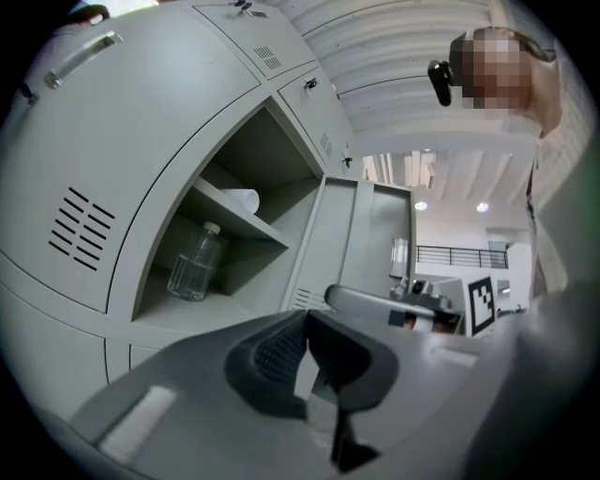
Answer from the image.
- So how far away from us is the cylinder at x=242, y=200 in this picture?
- 26.2 centimeters
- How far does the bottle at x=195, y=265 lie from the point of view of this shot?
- 25.2 centimeters
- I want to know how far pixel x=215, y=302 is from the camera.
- 32.4 centimeters
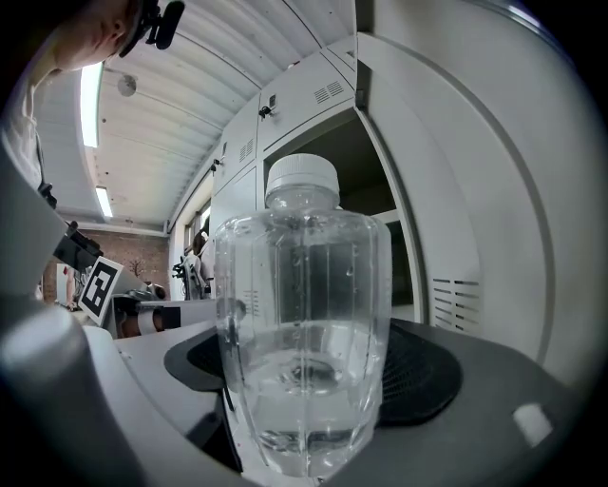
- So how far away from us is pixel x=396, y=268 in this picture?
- 48.2 centimeters
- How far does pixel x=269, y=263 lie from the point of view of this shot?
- 6.4 centimeters
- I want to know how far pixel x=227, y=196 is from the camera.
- 41.3 centimeters
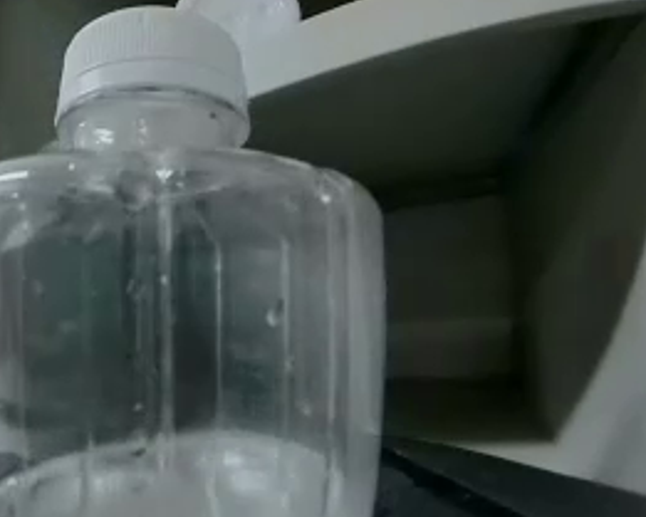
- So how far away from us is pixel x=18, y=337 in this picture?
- 4.7 centimeters
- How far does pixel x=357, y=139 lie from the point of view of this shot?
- 19.4 centimeters
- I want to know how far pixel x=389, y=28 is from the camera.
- 10.3 centimeters
